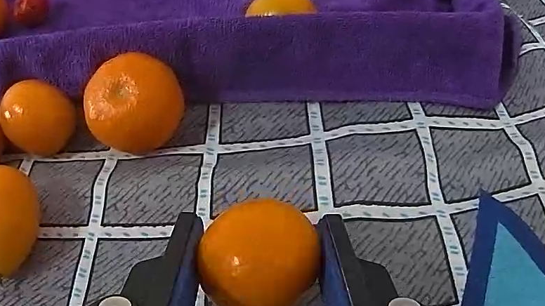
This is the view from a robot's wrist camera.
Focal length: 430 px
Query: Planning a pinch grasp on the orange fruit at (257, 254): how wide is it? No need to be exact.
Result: 3 cm
